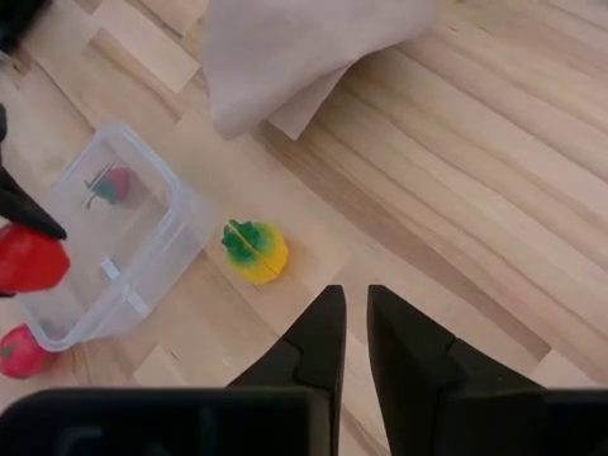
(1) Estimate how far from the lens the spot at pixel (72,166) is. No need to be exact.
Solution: 36 centimetres
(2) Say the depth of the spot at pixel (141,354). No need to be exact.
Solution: 39 centimetres
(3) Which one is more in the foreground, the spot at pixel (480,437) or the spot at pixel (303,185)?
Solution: the spot at pixel (480,437)
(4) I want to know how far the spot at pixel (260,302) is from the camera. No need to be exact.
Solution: 36 centimetres
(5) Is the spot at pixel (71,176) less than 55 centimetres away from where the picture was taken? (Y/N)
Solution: Y
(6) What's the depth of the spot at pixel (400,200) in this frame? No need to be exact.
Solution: 33 centimetres
